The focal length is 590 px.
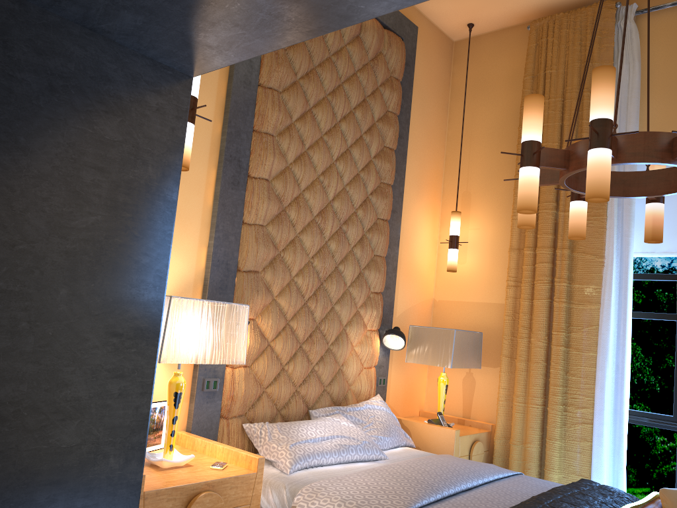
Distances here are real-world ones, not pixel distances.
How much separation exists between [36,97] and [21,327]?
1.93ft

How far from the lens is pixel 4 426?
1453 mm

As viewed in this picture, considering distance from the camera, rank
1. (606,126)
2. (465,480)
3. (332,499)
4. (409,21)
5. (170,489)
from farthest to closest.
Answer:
(409,21) → (465,480) → (332,499) → (170,489) → (606,126)

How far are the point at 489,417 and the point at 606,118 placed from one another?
322 centimetres

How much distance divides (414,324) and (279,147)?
84.4 inches

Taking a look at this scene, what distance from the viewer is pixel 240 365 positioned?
3.55 meters

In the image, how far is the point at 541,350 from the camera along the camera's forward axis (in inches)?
177

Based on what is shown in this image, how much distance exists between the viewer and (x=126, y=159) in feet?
5.57

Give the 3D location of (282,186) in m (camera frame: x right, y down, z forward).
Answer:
(-0.36, -0.51, 3.79)

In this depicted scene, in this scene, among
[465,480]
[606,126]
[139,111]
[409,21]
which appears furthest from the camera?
[409,21]

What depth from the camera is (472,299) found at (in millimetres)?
5164

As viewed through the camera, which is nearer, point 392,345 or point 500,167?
point 392,345

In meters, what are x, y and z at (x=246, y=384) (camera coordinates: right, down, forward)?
(-0.56, 0.72, 3.55)

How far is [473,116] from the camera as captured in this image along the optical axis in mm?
5412

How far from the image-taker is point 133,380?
1.72 metres

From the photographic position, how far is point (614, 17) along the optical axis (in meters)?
4.55

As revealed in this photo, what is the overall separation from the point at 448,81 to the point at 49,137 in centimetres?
467

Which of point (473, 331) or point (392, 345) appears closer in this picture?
point (392, 345)

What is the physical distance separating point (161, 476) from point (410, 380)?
290cm

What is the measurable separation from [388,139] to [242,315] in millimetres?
2362

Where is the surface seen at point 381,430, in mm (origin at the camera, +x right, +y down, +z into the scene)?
(303, 1151, 4101)

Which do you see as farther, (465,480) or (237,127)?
(237,127)

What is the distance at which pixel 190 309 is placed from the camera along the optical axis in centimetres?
266
